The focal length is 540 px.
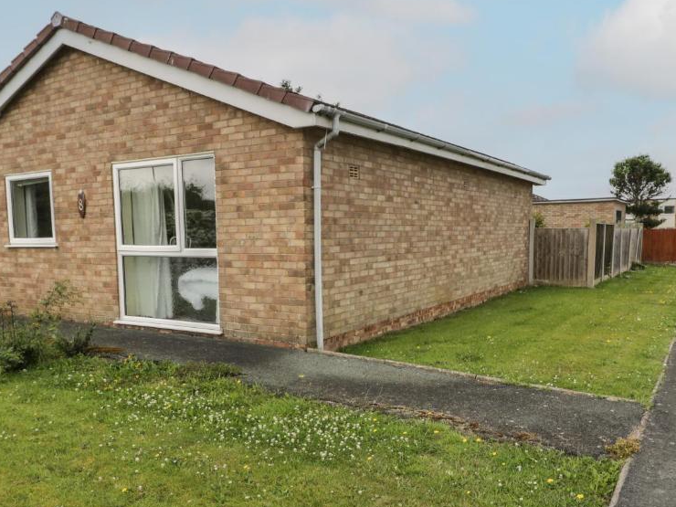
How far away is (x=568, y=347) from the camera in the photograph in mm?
7489

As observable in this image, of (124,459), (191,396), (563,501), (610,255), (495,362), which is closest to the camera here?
(563,501)

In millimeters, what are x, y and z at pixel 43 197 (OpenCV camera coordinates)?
(-5298, -995, 9806)

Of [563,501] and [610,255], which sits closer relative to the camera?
[563,501]

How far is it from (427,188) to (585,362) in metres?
4.38

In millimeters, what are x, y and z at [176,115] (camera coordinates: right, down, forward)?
(-2333, -1994, 7907)

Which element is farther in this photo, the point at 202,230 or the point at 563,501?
the point at 202,230

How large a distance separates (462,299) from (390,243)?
3490 mm

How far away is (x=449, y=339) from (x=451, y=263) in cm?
296

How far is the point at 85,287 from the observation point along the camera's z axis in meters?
9.23

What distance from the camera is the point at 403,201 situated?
9040 millimetres

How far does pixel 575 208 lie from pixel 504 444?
24.8 metres

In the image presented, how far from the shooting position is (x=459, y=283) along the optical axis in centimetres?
1131

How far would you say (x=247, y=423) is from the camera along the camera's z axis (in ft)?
14.8

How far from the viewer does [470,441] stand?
4026mm

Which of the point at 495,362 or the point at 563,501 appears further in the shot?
the point at 495,362

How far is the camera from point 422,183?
9.66 metres

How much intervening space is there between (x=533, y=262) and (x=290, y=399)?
41.9ft

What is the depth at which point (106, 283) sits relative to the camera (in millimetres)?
8963

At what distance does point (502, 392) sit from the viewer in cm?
522

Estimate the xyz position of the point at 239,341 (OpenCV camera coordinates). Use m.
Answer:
(-1.38, 1.24, 7.55)

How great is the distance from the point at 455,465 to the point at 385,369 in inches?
98.7

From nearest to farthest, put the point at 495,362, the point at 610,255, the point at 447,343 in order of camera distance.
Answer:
the point at 495,362
the point at 447,343
the point at 610,255
